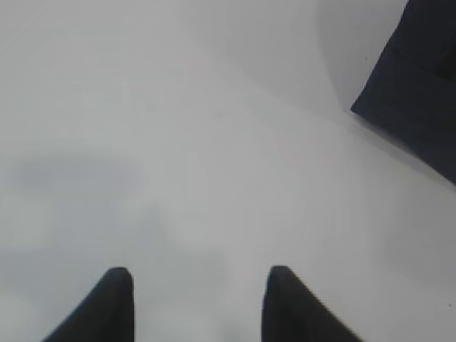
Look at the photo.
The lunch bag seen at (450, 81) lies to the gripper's right.
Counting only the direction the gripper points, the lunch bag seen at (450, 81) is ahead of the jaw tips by 265 mm.
